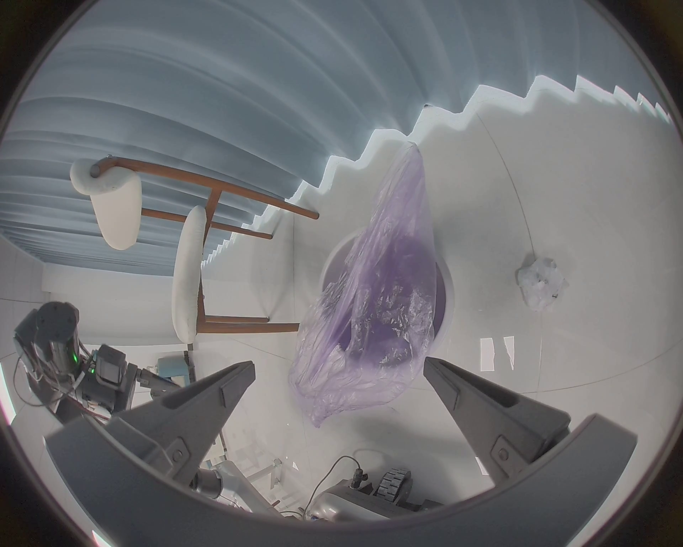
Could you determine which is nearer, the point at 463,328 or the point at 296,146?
the point at 463,328

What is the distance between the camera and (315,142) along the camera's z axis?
559mm

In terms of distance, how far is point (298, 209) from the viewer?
613 mm

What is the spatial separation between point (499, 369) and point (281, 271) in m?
0.858

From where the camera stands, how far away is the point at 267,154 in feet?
1.604

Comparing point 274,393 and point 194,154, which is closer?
point 194,154

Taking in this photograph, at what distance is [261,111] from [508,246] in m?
0.731

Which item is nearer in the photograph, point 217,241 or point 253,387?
point 253,387

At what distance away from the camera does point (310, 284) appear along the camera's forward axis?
707 mm

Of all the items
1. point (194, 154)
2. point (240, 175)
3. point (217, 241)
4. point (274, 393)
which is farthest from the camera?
point (217, 241)

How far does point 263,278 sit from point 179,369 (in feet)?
9.787

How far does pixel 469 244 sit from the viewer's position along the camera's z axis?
37.7cm

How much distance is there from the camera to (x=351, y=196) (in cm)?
60.3

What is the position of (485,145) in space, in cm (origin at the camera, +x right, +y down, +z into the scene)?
(37.3, -33.1, 33.4)

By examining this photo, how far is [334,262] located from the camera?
1.121 ft

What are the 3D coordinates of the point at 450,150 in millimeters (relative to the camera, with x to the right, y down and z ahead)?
(299, -336, 395)

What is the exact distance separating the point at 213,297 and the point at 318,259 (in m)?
1.419

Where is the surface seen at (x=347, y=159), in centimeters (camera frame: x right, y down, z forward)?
(2.7, -43.1, 61.9)

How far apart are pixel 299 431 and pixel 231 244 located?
1.304 meters

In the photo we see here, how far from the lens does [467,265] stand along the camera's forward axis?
14.91 inches

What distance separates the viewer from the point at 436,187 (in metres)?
0.426

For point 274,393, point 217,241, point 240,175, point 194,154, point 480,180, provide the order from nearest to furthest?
point 480,180 < point 194,154 < point 240,175 < point 274,393 < point 217,241

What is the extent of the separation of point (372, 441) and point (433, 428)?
8.72 inches
